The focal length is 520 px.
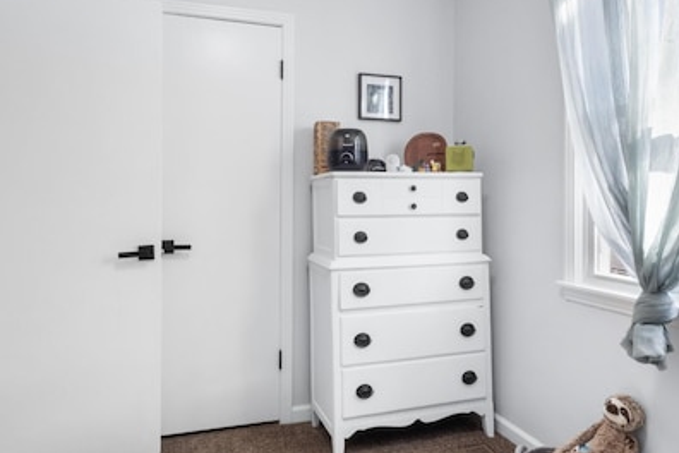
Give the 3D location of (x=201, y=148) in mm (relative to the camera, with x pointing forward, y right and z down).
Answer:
(2606, -687, -396)

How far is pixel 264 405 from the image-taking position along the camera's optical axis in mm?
2790

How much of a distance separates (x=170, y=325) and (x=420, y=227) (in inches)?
51.5

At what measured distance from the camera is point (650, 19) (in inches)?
63.2

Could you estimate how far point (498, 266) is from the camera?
2634 millimetres

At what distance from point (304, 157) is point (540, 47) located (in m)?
1.28

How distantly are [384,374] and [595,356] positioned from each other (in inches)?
35.1

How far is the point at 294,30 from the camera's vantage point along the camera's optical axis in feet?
8.85

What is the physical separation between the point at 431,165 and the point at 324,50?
0.86 m

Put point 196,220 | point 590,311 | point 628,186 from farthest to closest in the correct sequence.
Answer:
1. point 196,220
2. point 590,311
3. point 628,186

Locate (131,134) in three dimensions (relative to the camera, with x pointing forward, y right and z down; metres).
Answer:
(2.33, -0.92, -0.41)

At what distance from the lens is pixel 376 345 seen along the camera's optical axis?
2.40 m

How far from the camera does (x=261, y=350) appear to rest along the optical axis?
2772 mm

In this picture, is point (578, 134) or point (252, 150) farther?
point (252, 150)

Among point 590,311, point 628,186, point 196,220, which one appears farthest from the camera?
point 196,220

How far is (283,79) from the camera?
270 cm

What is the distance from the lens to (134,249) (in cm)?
237

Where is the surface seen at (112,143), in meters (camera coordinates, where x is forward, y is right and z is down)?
(2.31, -1.00, -0.37)

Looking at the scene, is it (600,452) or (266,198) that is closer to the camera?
(600,452)

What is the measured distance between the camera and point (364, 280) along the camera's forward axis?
7.80 feet

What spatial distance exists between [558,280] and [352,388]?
1019 millimetres

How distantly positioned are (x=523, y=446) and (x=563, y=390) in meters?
0.35

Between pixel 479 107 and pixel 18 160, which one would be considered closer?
pixel 18 160
